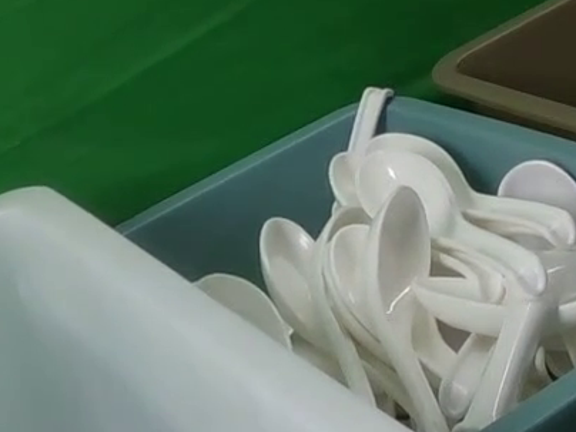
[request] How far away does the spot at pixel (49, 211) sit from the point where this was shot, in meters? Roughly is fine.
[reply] Close to 0.57 m.
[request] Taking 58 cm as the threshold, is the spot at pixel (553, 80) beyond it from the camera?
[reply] yes
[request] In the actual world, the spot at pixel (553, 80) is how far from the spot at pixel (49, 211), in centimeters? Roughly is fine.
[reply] approx 34 cm
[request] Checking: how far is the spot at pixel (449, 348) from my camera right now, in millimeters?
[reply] Roughly 543 mm from the viewpoint.
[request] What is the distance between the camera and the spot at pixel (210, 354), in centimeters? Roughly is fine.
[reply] It's about 43 cm away.
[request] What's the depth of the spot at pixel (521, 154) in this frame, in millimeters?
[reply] 627 mm or so.
